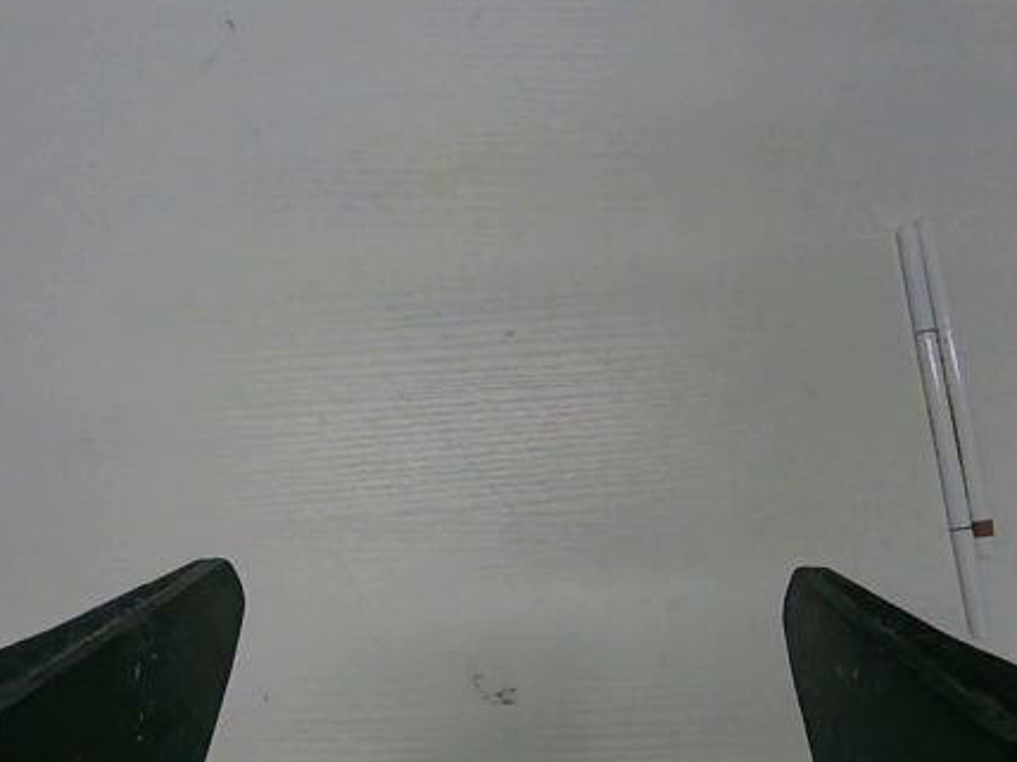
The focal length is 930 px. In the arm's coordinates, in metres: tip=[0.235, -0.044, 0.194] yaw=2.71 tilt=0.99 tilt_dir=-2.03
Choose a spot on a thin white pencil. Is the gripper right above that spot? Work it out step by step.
Thin white pencil: pixel (980, 513)
Where the gripper would land: (507, 578)
Offset right in the image ≈ 0.172 m
Offset up in the image ≈ 0.024 m
Image right, in the arm's axes = (cos(yaw), sin(yaw)) = (cos(2.71), sin(2.71)) = (-0.908, 0.418)
Image up, in the arm's axes = (-sin(yaw), cos(yaw)) = (-0.418, -0.908)
Move = offset right × image right + offset up × image up = 0.172 × (-0.908, 0.418) + 0.024 × (-0.418, -0.908) = (-0.166, 0.050) m
New position = tip + move = (0.235, -0.044) + (-0.166, 0.050) = (0.069, 0.006) m
Distance to move = √((-0.166)² + 0.050²) = 0.173 m
Lined up (within 0.02 m)? 0.173 ≥ 0.02, so no
